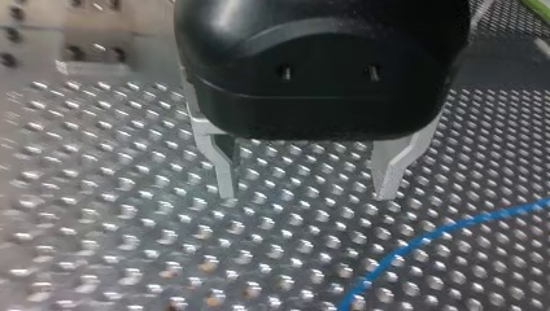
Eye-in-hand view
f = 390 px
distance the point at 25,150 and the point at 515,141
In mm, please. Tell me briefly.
About 414 millimetres.
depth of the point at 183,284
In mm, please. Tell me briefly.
Maybe 209 millimetres.
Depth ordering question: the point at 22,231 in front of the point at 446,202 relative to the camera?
Yes.
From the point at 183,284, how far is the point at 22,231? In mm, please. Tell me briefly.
Just about 87 millimetres.
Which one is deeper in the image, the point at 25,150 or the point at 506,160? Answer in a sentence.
The point at 506,160 is further.
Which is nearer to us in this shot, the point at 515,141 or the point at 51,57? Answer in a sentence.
The point at 51,57 is closer to the camera.
